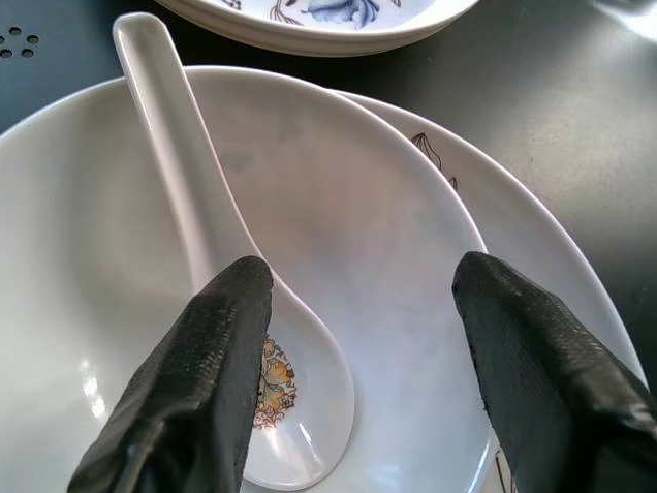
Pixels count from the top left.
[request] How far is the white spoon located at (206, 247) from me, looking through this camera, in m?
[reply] Its depth is about 0.117 m.
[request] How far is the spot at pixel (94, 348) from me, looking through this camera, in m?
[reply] Its depth is about 0.120 m.
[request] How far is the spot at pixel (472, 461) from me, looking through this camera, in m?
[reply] Its depth is about 0.102 m.
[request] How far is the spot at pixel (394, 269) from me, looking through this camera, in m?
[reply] Its depth is about 0.135 m.
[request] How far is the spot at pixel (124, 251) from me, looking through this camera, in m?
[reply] Its depth is about 0.126 m.
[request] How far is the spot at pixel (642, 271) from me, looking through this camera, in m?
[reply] Its depth is about 0.205 m.
